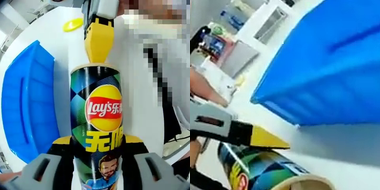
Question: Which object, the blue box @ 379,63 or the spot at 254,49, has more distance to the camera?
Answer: In terms of distance to the camera, between the blue box @ 379,63 and the spot at 254,49 the larger belongs to the spot at 254,49.

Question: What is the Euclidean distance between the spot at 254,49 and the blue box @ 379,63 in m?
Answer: The spot at 254,49 and the blue box @ 379,63 are 0.981 m apart.

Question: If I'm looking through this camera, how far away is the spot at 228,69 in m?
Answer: The spot at 228,69 is at a depth of 1.393 m.

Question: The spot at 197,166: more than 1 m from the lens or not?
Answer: Nope.

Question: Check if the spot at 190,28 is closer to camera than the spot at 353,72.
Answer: Nope.

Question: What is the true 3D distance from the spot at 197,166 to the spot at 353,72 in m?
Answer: In the real scene, the spot at 197,166 and the spot at 353,72 are separated by 0.879 m, point to point.

